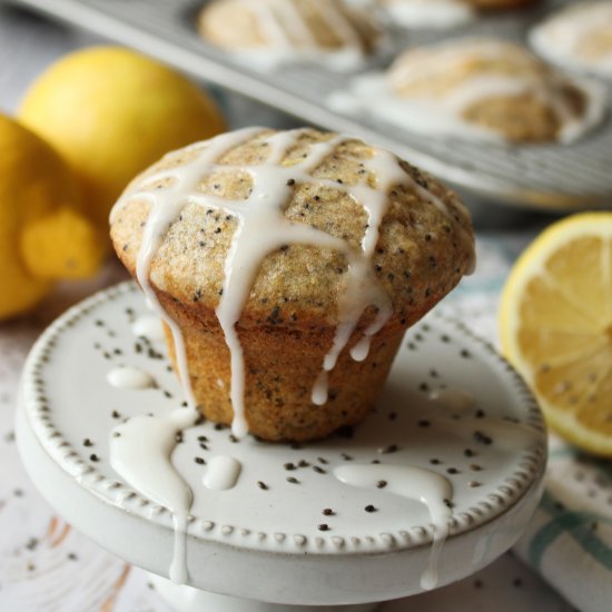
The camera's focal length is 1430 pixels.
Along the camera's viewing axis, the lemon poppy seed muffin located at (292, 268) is 293 mm out.
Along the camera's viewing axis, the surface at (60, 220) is 407 mm out.
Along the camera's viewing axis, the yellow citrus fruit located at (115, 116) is 448 mm out.
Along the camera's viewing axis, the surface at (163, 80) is 466 mm out.
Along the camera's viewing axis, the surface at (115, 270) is 475 mm out.
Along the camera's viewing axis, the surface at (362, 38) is 618 mm out.
